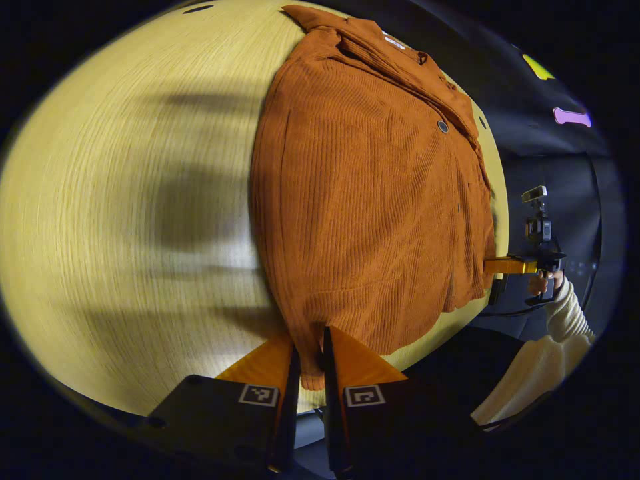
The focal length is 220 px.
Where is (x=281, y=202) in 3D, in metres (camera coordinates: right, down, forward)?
(-0.025, -0.028, 0.134)

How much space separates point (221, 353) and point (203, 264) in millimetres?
78

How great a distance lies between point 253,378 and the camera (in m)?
0.076

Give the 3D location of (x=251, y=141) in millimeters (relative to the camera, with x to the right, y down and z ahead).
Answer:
(-46, -75, 123)

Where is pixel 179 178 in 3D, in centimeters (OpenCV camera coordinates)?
(-8.5, -4.3, 10.5)

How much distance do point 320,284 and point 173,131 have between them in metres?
0.158

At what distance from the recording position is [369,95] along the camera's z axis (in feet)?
0.533

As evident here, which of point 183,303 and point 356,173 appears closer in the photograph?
point 183,303

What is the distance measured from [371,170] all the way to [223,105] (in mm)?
133

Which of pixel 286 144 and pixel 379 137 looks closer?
pixel 286 144

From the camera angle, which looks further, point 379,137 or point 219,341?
point 379,137

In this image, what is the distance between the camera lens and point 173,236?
107 millimetres

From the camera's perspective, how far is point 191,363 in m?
0.112

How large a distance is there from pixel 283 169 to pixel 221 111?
0.068 meters

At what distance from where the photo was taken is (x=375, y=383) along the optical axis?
0.073 metres

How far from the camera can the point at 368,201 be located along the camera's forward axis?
0.550ft

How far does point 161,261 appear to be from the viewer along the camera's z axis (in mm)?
104

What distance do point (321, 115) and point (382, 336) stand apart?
23.2cm

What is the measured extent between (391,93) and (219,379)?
0.325 meters

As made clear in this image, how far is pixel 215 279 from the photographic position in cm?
12.1

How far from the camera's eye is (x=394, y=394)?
61mm
